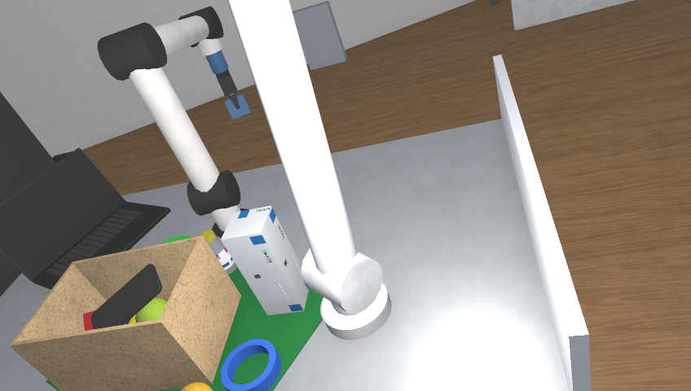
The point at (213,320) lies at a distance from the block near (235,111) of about seventy-five centimetres.
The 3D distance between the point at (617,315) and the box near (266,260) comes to one hundred nine centimetres.
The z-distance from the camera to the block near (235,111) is one hundred forty-four centimetres.
